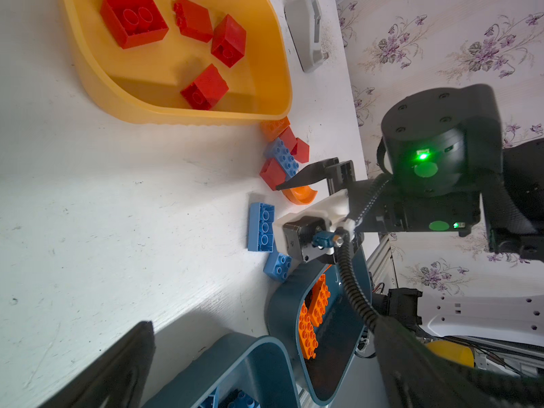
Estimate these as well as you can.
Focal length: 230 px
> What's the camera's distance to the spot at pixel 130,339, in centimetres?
7.9
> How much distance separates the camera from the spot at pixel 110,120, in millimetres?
212
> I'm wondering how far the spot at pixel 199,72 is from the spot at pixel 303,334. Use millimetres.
383
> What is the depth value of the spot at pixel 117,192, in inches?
8.3
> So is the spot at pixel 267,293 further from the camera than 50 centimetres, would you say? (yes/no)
No
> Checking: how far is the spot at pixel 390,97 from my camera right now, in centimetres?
69.1
